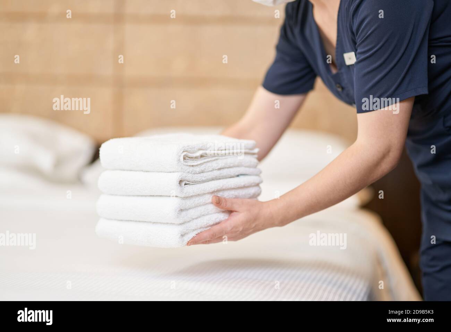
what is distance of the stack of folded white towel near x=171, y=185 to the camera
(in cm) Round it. 131
